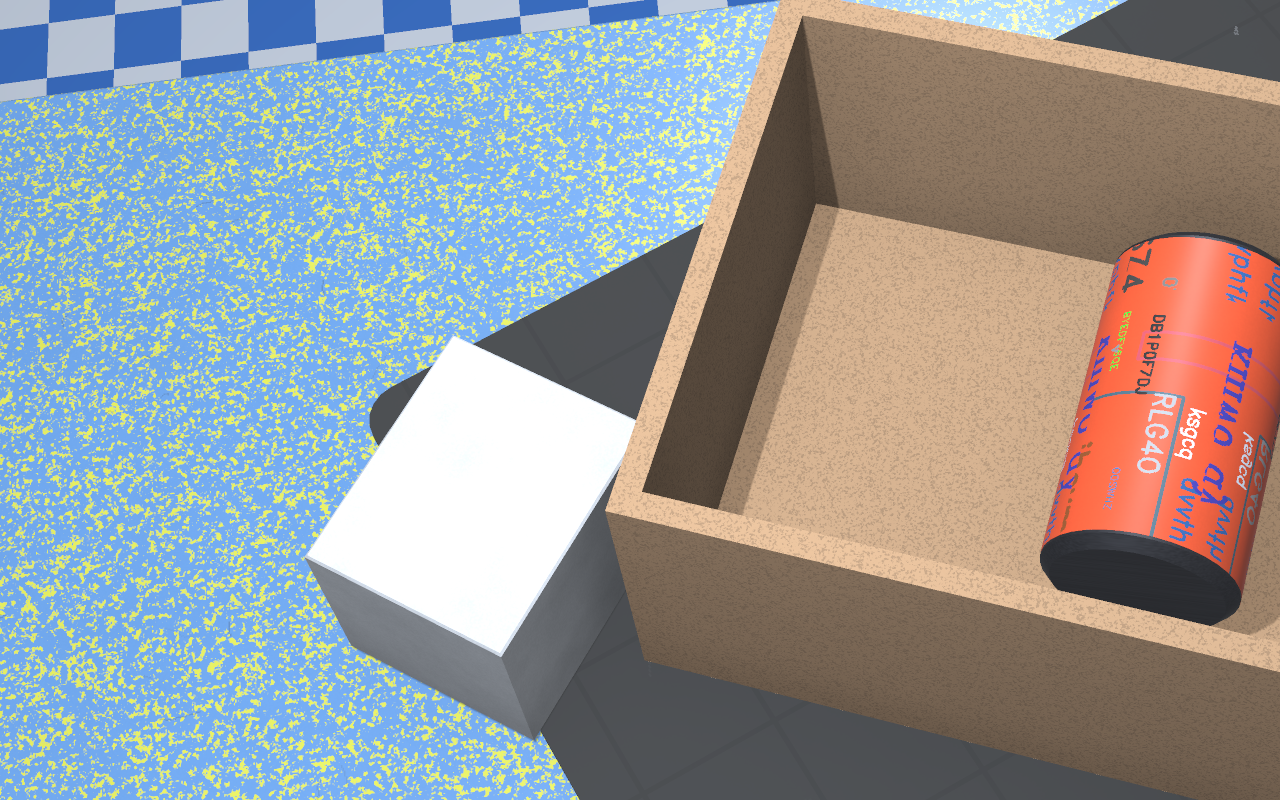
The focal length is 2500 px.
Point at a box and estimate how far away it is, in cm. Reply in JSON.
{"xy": [481, 537], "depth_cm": 80.5}
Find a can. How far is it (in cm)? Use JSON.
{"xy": [1172, 431], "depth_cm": 80.7}
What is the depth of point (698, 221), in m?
0.946
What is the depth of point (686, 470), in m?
0.816
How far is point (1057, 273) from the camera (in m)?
0.914
